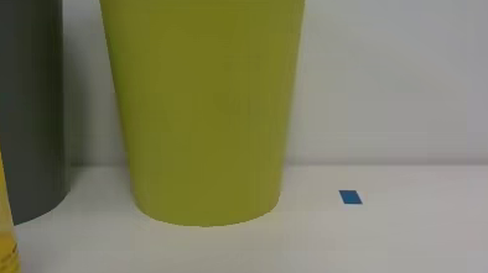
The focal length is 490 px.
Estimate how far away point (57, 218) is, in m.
0.49
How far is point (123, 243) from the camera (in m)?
0.43
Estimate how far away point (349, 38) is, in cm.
57.2
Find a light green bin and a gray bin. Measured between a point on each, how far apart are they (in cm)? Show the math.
Light green bin: at (204, 93), depth ≈ 41.4 cm
Gray bin: at (5, 93), depth ≈ 42.2 cm
Gap across the image ≈ 17.4 cm
Depth gap = 42.2 - 41.4 = 0.8 cm
Distance = √(gap across the image² + depth gap²) = √(17.4² + 0.8²) = 17.4 cm
